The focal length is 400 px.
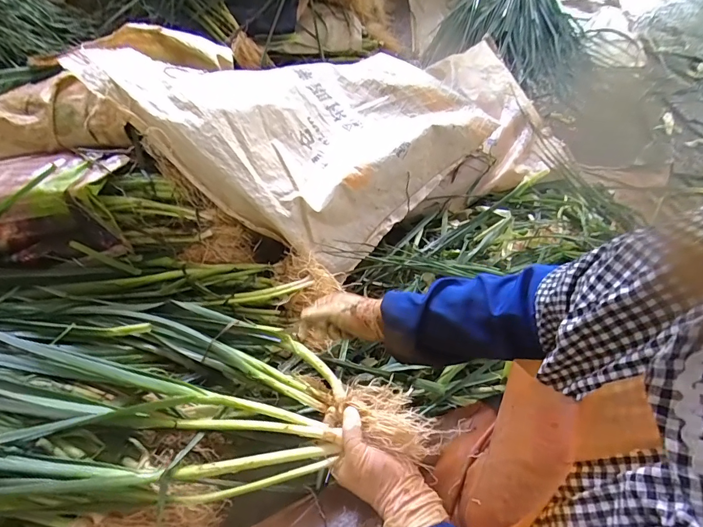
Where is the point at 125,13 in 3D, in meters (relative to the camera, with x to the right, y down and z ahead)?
(-0.682, -0.766, 1.307)

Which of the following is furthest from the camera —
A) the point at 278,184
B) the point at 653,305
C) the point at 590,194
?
the point at 590,194

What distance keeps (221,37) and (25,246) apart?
2.769ft

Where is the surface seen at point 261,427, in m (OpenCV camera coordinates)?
(-0.102, 0.189, 0.477)

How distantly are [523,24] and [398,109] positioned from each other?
0.818 m

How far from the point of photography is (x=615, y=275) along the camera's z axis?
251 mm

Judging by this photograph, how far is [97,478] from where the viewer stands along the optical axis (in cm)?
43.7

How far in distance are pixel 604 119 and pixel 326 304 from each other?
1.235m

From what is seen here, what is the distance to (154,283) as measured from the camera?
701 millimetres

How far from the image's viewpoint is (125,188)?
2.243ft

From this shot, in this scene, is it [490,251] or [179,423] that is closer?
[179,423]

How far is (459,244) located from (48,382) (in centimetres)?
73.4

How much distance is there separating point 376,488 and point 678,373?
343 mm

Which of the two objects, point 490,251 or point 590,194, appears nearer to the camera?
point 490,251

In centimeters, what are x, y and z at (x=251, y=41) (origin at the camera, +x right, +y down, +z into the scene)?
(-28.3, -63.9, 119.5)

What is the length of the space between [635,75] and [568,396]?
163.4 cm

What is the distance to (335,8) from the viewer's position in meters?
1.240

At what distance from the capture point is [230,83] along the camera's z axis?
76.9 centimetres

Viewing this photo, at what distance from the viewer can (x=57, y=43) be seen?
1.295m

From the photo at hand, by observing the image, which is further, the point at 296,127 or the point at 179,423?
the point at 296,127

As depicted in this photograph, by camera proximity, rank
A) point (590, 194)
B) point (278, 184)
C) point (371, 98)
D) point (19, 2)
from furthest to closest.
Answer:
point (19, 2), point (590, 194), point (371, 98), point (278, 184)

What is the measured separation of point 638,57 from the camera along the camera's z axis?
1450mm

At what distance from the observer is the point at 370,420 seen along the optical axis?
1.499 feet
